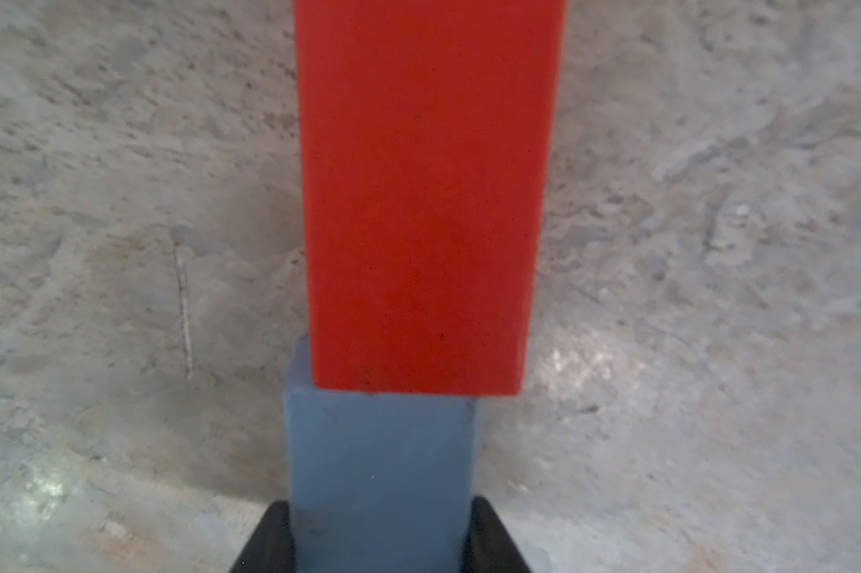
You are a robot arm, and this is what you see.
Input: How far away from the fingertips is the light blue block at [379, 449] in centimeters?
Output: The light blue block at [379, 449] is located 2.6 centimeters from the end effector's fingertips.
